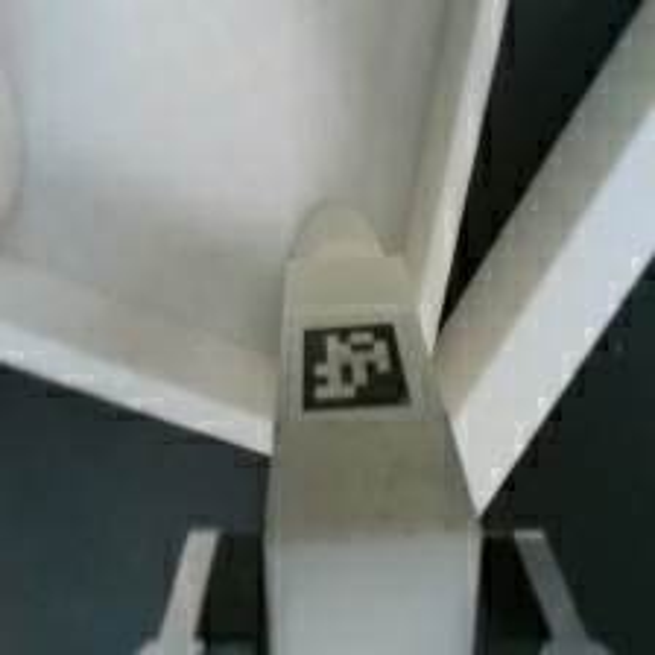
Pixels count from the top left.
- the surface at <77, 71> observed depth: 14 cm
- the tabletop near <112, 501> observed depth: 17 cm
- the surface at <241, 483> observed depth: 17 cm
- the surface at <583, 571> observed depth: 18 cm
- the surface at <135, 68> observed depth: 14 cm
- the surface at <59, 182> observed depth: 14 cm
- the surface at <308, 36> observed depth: 14 cm
- depth of the surface at <299, 89>: 14 cm
